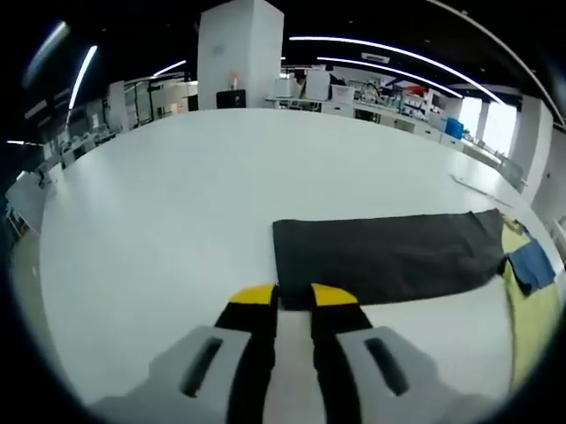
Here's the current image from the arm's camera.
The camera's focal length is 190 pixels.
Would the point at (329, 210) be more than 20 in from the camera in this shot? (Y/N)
N
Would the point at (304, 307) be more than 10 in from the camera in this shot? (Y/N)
N
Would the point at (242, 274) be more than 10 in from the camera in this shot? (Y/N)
N
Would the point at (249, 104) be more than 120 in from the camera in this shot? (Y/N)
N
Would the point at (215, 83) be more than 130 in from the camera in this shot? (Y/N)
N
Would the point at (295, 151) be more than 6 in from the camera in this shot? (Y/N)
Y
